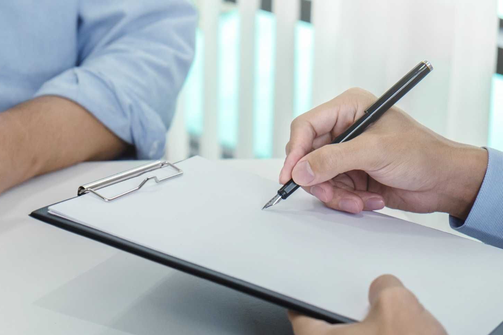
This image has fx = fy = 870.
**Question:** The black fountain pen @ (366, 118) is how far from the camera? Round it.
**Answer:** Depth: 58 cm.

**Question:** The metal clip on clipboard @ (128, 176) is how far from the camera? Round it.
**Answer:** Depth: 57 cm.

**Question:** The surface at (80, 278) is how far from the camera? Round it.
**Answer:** Depth: 54 cm.

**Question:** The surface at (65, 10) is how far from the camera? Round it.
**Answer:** Depth: 80 cm.

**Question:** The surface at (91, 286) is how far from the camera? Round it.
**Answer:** Depth: 53 cm.

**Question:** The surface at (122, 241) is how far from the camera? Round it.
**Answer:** Depth: 48 cm.

